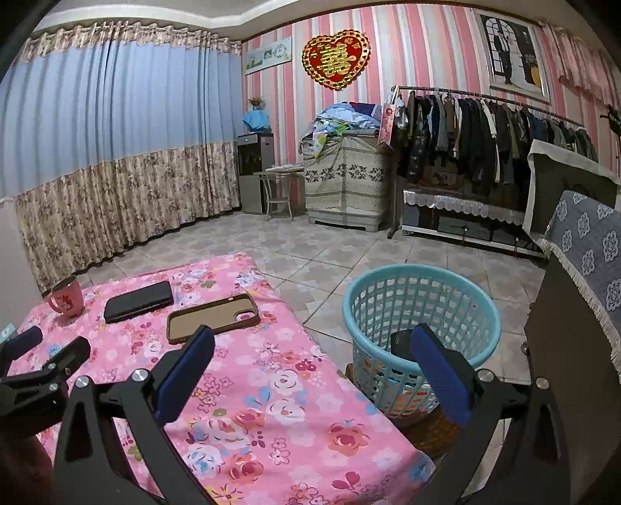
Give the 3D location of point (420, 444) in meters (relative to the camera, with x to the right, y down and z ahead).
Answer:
(0.186, 0.326, 0.281)

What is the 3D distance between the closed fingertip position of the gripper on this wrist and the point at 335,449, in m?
0.140

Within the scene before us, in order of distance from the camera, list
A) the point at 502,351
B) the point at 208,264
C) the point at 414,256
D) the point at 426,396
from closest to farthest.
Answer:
the point at 426,396 < the point at 208,264 < the point at 502,351 < the point at 414,256

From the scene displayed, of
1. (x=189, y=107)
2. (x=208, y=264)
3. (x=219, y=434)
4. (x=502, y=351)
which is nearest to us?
(x=219, y=434)

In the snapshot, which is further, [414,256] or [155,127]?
[155,127]

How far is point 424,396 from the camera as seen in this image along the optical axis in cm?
25.3

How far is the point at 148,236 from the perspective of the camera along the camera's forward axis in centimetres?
213.7

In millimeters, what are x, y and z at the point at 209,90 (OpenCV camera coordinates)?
(-1271, -2029, 2235)

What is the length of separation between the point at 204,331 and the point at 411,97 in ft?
6.917

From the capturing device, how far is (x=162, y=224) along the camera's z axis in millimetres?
2276

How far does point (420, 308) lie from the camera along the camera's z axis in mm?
429

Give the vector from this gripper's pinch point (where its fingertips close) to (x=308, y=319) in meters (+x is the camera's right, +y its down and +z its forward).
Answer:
(-0.015, 0.256, 0.922)

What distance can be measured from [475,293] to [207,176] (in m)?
2.937

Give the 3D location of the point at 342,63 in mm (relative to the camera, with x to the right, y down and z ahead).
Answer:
(329, -2089, 1975)

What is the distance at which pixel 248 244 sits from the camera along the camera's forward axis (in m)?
1.953

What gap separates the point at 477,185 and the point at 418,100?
2.711 feet

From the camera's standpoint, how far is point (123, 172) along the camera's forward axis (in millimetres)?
1715

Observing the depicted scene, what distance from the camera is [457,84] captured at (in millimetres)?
1532

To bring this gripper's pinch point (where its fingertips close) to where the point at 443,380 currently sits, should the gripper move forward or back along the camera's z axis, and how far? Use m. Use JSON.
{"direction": "back", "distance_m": 0.060}

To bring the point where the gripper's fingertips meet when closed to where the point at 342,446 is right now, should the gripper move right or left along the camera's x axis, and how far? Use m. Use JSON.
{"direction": "right", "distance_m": 0.026}

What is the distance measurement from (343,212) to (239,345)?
6.505ft

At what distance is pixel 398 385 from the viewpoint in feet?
0.829

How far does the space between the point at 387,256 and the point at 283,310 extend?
4.602ft

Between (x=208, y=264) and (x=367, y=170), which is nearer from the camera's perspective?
(x=208, y=264)

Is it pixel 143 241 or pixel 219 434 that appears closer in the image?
pixel 219 434

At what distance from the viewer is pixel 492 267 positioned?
4.550ft

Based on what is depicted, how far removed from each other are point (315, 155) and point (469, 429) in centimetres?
224.2
